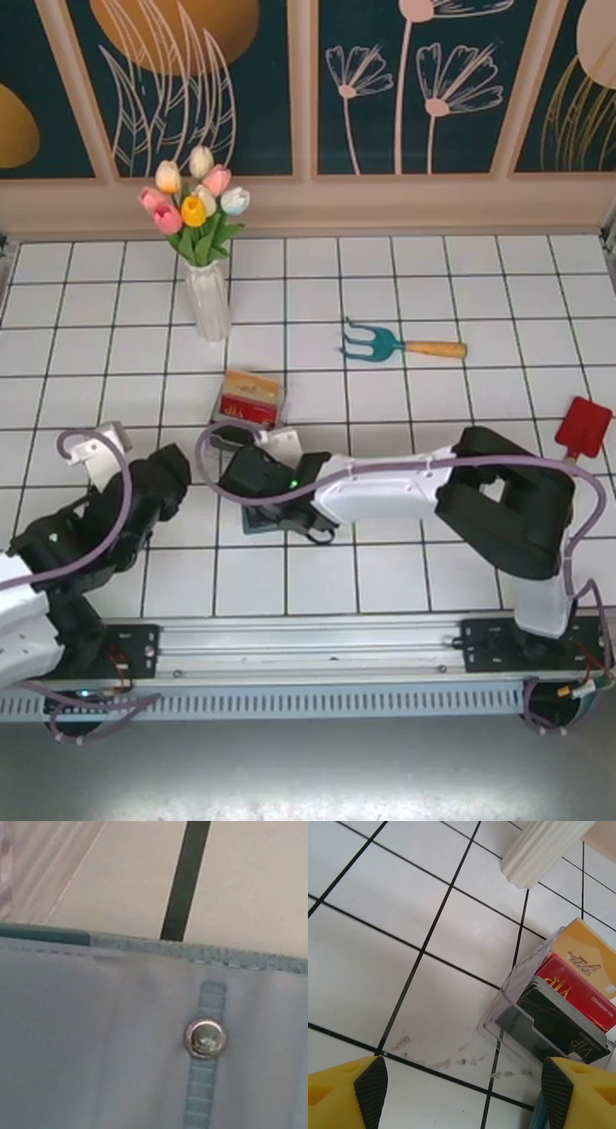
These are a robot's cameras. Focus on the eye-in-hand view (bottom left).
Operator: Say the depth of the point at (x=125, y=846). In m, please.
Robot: approximately 0.098 m
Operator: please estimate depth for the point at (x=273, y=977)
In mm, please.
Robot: approximately 95 mm
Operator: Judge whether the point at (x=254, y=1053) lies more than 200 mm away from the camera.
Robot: no
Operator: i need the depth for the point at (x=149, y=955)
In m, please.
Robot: approximately 0.092 m
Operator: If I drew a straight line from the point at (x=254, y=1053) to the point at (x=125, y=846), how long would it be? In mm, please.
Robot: approximately 40 mm
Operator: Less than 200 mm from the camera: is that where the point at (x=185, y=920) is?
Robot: yes
